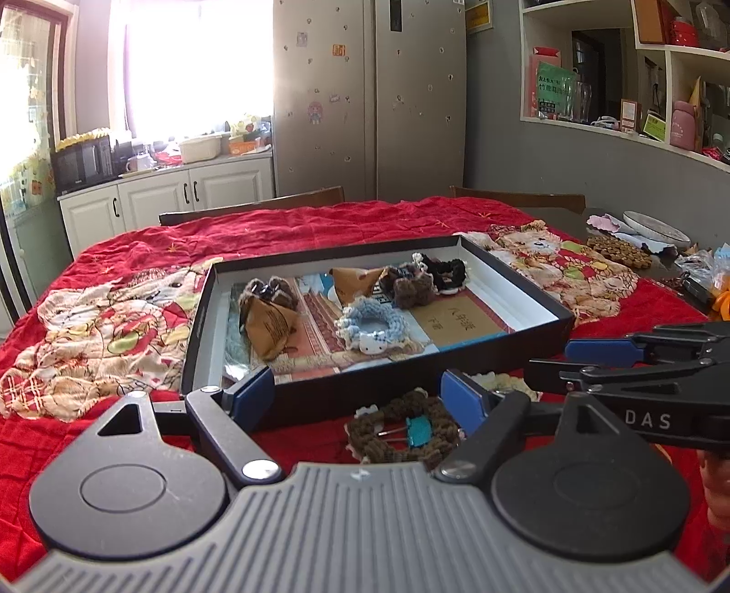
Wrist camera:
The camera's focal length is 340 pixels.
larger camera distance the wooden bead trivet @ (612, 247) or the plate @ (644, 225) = plate
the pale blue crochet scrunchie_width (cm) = 5.8
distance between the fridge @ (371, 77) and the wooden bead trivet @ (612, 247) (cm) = 121.4
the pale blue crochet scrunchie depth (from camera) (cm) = 27.4
